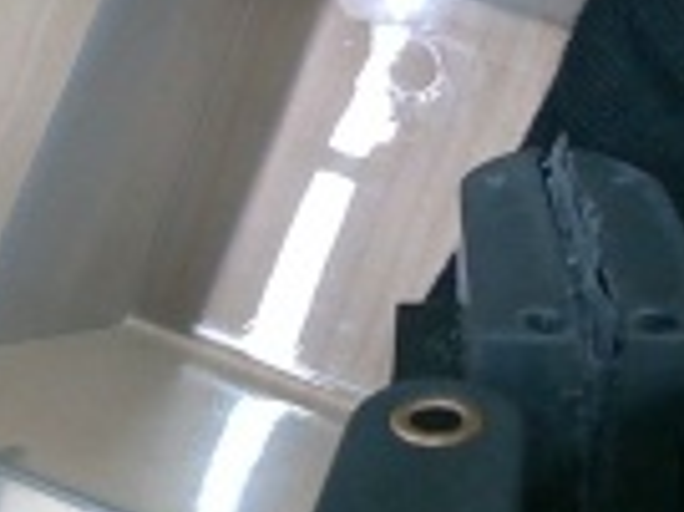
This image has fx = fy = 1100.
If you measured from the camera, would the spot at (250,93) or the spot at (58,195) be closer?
the spot at (58,195)
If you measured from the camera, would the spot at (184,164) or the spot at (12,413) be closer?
the spot at (12,413)
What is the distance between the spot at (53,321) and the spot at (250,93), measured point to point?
~5.0 centimetres
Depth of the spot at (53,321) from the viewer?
~15.9 centimetres
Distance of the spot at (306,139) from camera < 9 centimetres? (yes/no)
no
